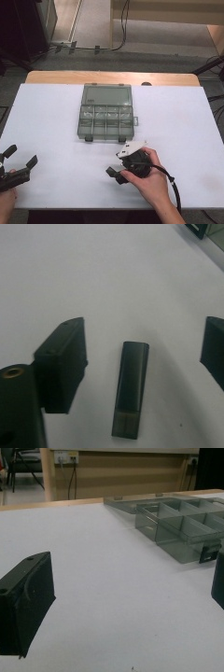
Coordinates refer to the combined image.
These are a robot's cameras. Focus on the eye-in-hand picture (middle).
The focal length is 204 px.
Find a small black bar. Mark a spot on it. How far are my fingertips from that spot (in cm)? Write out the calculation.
Where the fingertips would meet: pixel (146, 347), depth ≈ 11.2 cm
Small black bar: pixel (131, 388), depth ≈ 12.8 cm
Forward = object depth − fingertip depth = 12.8 − 11.2 = 1.6 cm
Right of the fingertips ≈ -0.8 cm
Down from the fingertips ≈ 2.7 cm
Total distance = √(forward² + right² + down²) = √(1.6² + (-0.8)² + 2.7²) = 3.2 cm
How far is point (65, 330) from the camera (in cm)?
8.7
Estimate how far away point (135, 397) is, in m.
0.13
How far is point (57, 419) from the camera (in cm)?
13.2
